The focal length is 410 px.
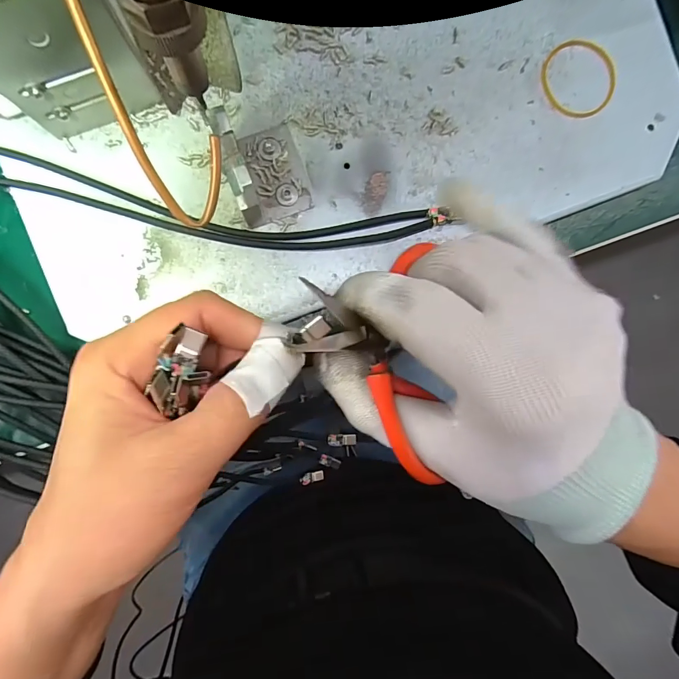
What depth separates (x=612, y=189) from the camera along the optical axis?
25.9 centimetres

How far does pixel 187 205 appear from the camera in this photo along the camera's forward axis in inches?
9.16

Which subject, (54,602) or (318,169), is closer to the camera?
(54,602)

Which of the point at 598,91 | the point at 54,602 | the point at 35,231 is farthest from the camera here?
the point at 598,91

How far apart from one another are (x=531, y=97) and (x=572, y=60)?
0.113ft

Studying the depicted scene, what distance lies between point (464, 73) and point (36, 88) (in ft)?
0.740

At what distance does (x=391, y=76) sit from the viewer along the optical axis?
245 mm

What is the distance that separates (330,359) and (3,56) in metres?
0.181

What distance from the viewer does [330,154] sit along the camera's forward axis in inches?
9.51

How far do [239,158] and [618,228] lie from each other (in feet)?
0.815

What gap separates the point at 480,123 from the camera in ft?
0.816

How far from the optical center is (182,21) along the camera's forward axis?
0.342 ft

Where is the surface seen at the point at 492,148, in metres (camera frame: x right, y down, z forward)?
(0.093, -0.115, 0.249)

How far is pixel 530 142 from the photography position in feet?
0.824

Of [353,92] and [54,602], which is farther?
[353,92]

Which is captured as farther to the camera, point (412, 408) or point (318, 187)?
point (318, 187)

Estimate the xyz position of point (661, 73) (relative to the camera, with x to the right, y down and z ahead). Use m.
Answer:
(0.200, -0.165, 0.256)

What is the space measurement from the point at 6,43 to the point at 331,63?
155mm

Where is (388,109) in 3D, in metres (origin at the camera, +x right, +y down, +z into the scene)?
(0.029, -0.136, 0.245)

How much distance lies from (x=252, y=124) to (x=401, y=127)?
0.087m

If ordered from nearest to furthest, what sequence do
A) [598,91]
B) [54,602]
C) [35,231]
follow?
[54,602] → [35,231] → [598,91]

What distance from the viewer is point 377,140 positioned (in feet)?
0.800

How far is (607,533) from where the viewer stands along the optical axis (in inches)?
5.98
